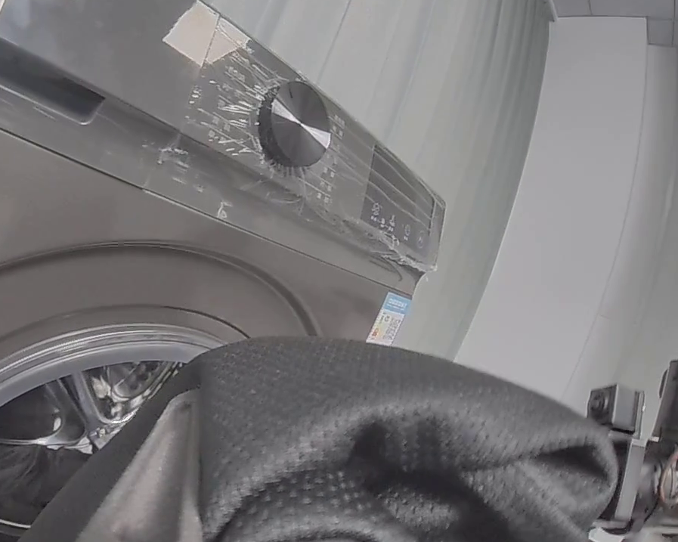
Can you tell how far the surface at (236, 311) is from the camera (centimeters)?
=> 30.7
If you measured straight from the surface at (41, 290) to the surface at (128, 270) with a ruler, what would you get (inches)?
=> 2.2
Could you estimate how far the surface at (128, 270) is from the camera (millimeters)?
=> 225
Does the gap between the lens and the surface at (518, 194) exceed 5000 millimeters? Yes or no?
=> no
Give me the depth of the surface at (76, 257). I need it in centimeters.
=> 19.5
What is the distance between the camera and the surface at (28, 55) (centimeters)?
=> 12.1
